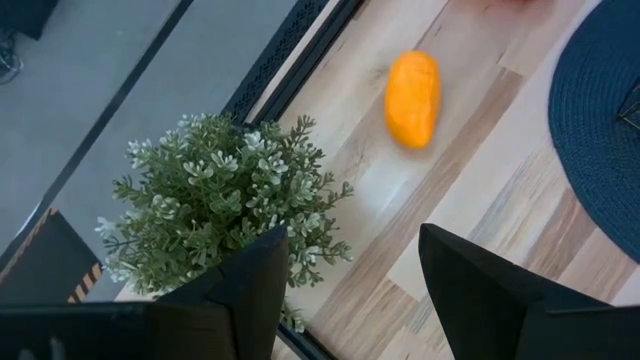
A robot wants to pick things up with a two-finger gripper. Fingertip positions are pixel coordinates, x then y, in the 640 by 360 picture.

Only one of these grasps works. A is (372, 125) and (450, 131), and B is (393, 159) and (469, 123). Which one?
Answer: A

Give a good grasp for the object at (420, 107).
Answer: [[378, 103], [448, 106]]

